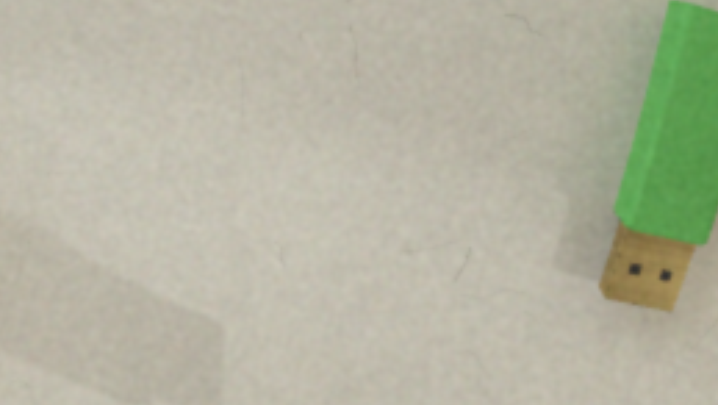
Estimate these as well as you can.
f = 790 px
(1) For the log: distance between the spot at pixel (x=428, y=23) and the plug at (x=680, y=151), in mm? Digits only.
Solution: 41
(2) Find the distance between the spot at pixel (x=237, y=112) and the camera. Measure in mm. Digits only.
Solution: 118
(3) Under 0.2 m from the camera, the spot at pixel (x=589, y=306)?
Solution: yes
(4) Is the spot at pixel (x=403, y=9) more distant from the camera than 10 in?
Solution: no
